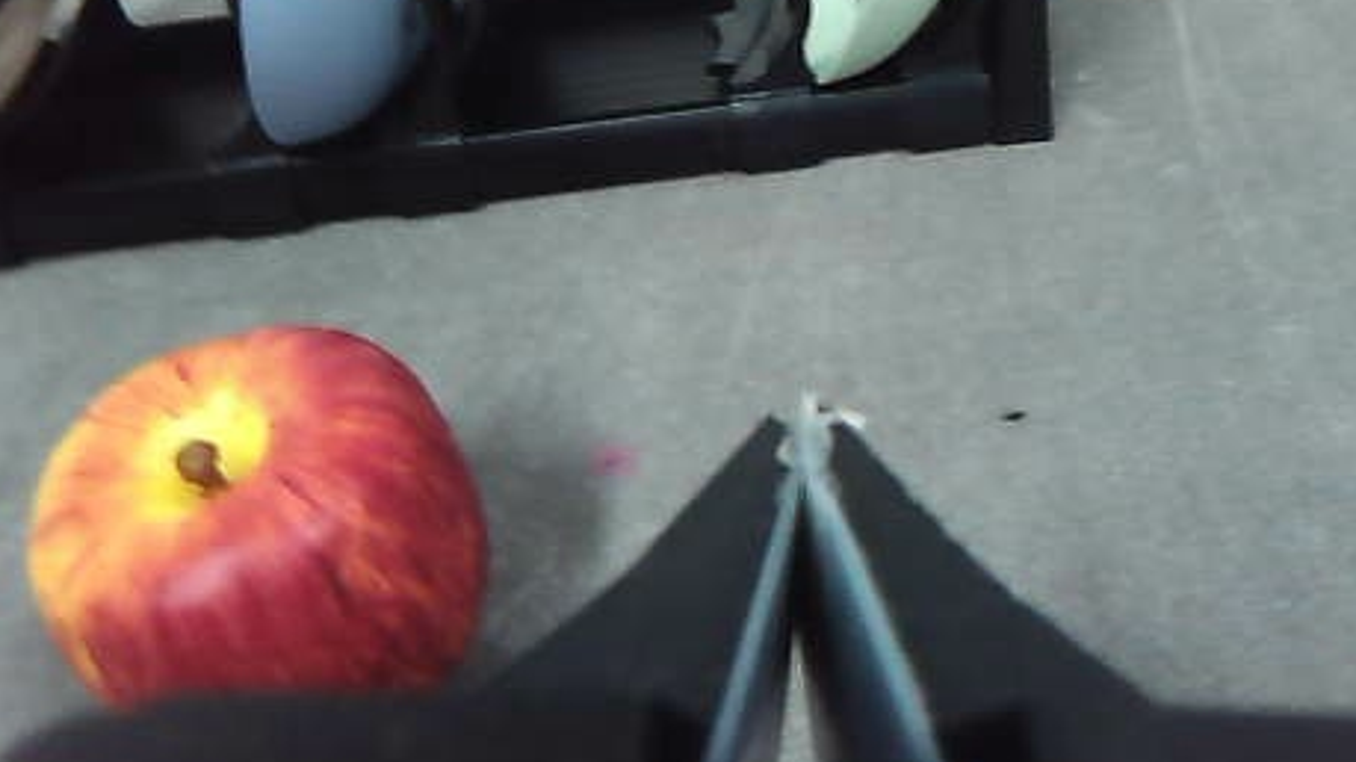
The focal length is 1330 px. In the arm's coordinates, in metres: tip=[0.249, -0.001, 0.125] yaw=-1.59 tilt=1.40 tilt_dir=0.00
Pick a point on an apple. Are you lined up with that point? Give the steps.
Apple: at (255, 512)
Where the gripper would land, going straight down: below the image
Gap right in the image ≈ -0.096 m
Gap up in the image ≈ 0.055 m
Image right, in the arm's axes = (cos(yaw), sin(yaw)) = (cos(-1.59), sin(-1.59)) = (-0.019, -1.000)
Image up, in the arm's axes = (-sin(yaw), cos(yaw)) = (1.000, -0.019)
Move = gap right · image right + gap up · image up = -0.096 · (-0.019, -1.000) + 0.055 · (1.000, -0.019) = (0.057, 0.095) m
Goal = tip + move = (0.249, -0.001) + (0.057, 0.095) = (0.306, 0.094) m
Length of the move = √(0.057² + 0.095²) = 0.111 m
Lined up (within 0.02 m)? 0.111 ≥ 0.02, so no
